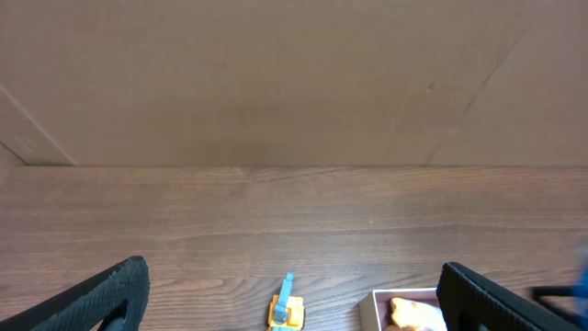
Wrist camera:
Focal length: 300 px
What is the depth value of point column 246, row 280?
Approximately 54.3 cm.
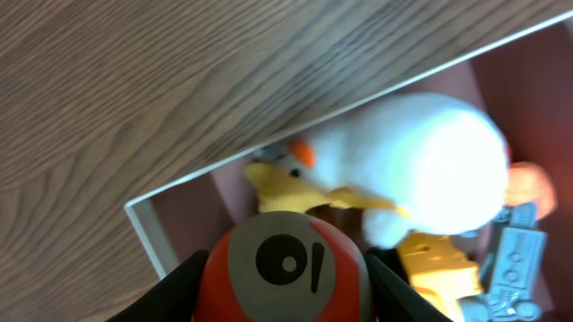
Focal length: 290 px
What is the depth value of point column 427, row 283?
Approximately 14.9 cm.
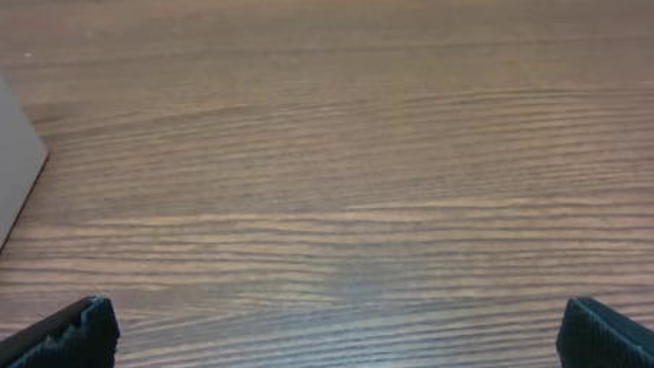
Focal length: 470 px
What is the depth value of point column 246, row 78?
Approximately 42.4 cm.
